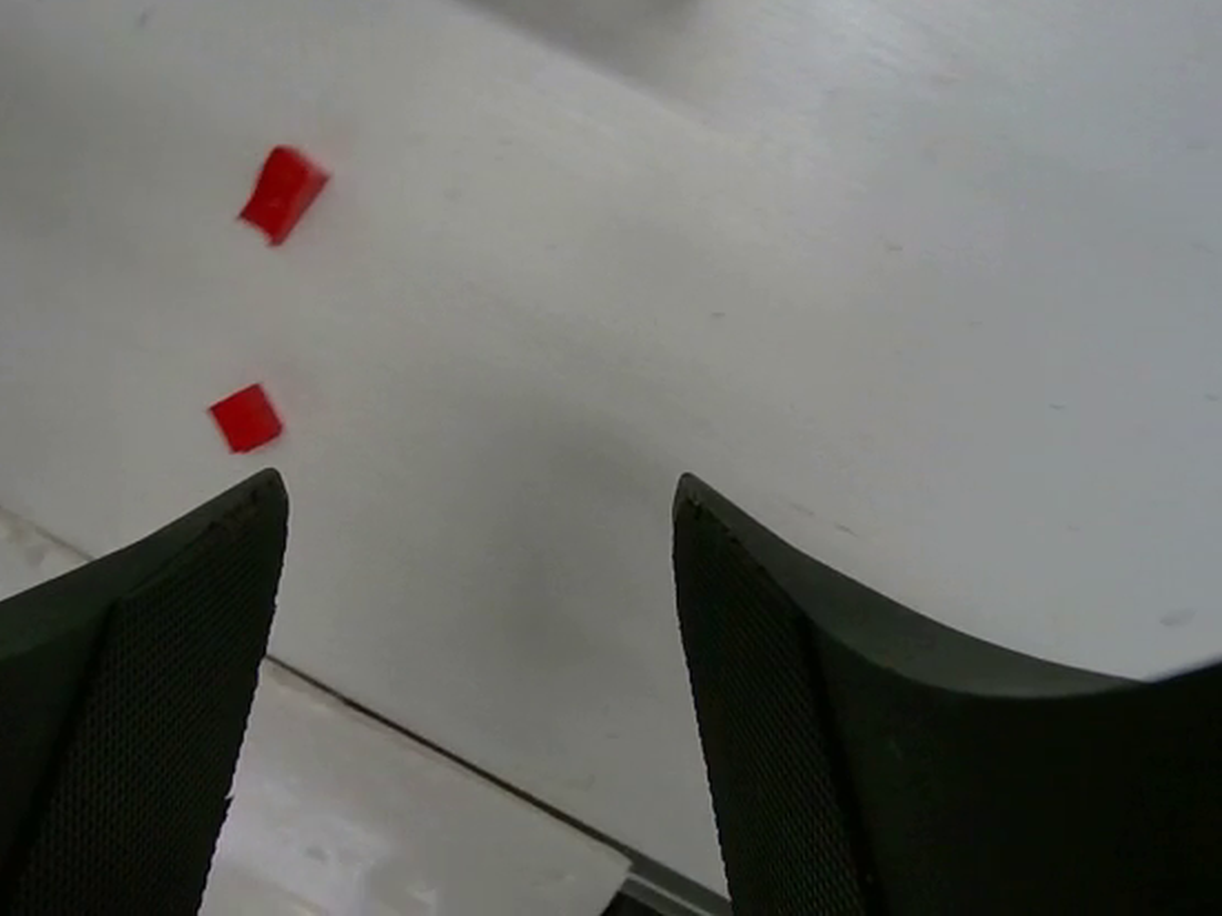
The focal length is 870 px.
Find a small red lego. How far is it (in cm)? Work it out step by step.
Location: (287, 185)
Edge pixels: (259, 177), (305, 211)
Size in pixels = sqrt((305 - 259)^2 + (211 - 177)^2) = 57 px
Actual size: about 1.9 cm
Distance = focal length * actual size / size in pixels = 870 * 1.9 / 57 = 29.0 cm
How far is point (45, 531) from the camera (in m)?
0.35
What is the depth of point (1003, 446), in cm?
28.9
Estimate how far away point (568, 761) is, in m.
0.34
